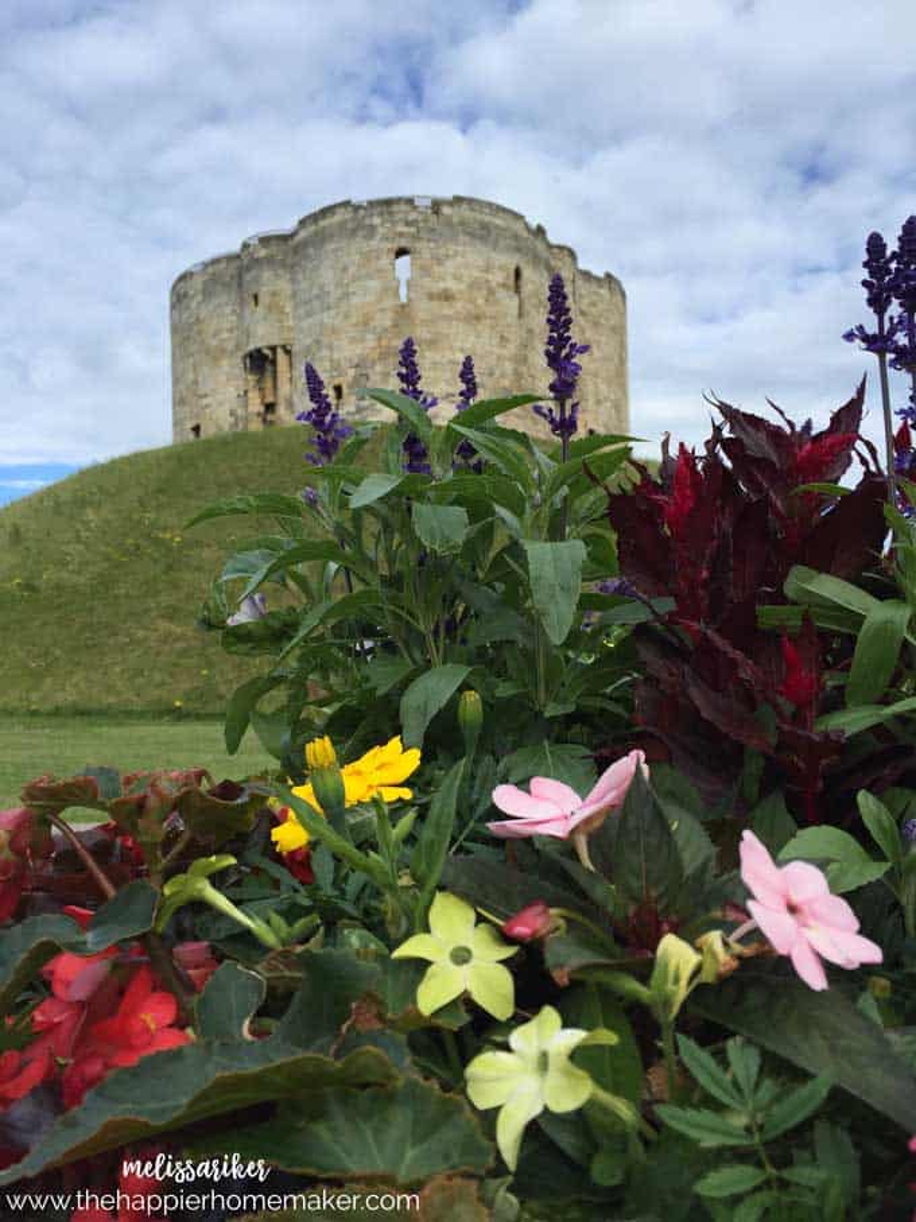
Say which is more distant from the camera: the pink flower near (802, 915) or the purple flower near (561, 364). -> The purple flower
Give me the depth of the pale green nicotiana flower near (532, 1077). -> 51.8 cm
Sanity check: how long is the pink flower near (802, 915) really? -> 5.8 cm
